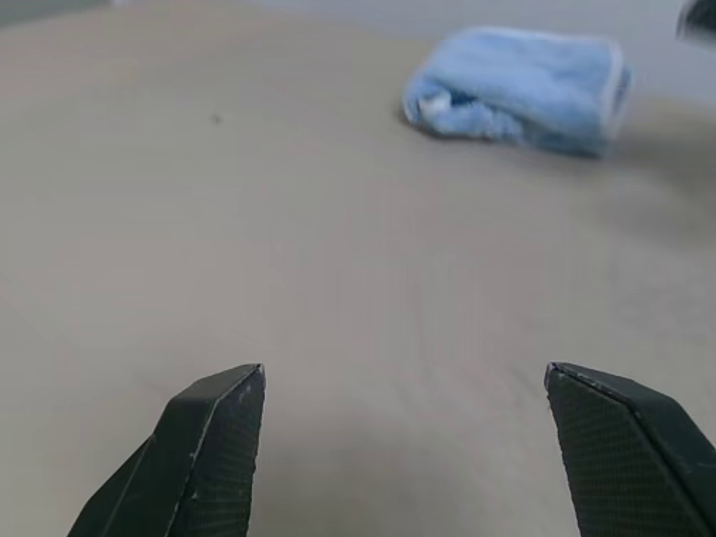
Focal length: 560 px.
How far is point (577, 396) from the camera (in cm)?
9.2
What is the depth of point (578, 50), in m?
0.38
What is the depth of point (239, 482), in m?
0.08
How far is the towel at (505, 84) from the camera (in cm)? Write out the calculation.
Physical size ≈ 14.2 cm
Edges: (418, 72), (625, 102)
Size in pixels = √((625 − 418)² + (102 − 72)²) = 209 px
Distance = focal length × physical size / size in pixels = 560 × 14.2 / 209 = 38.0 cm
